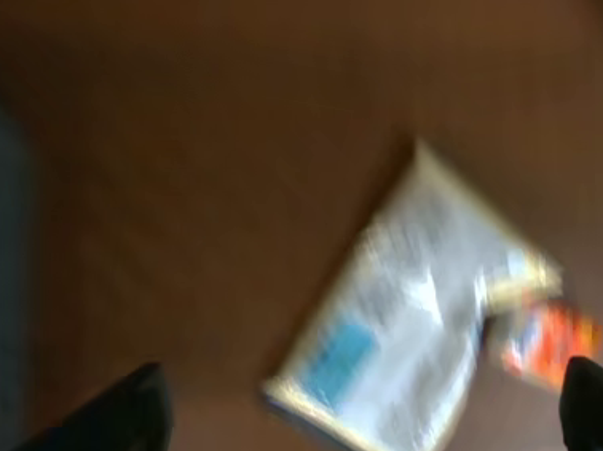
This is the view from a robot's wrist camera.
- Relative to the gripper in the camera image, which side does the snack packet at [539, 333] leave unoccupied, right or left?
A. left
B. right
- A.
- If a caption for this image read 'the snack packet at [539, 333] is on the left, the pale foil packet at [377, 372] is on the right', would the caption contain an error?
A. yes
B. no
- A.
